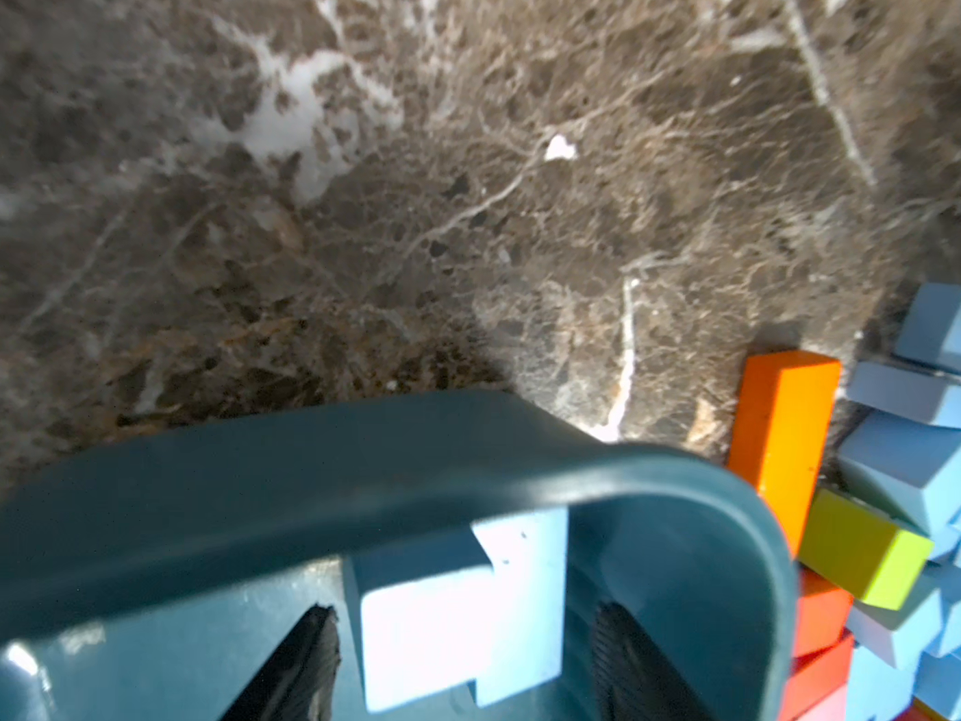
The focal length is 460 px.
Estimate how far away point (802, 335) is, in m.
0.169
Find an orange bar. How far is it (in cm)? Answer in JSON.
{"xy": [791, 382], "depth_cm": 15.2}
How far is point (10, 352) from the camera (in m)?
0.089
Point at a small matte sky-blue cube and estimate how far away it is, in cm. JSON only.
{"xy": [909, 467], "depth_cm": 17.6}
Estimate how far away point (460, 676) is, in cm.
10.5
